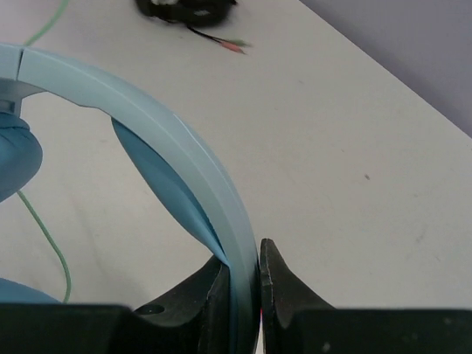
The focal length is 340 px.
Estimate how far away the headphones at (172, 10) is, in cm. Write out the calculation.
Actual span ~ 15.9 cm
Endpoints: (140, 10), (228, 10)
Apparent span = 228 - 140 = 88 px
Distance = focal length * actual span / apparent span = 340 * 15.9 / 88 = 61.4 cm
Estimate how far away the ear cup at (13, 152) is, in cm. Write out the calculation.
Actual span ~ 2.9 cm
Endpoints: (13, 115), (13, 193)
Apparent span = 193 - 115 = 78 px
Distance = focal length * actual span / apparent span = 340 * 2.9 / 78 = 12.6 cm
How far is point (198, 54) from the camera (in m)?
0.590
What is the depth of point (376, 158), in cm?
52.1
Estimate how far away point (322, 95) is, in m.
0.578
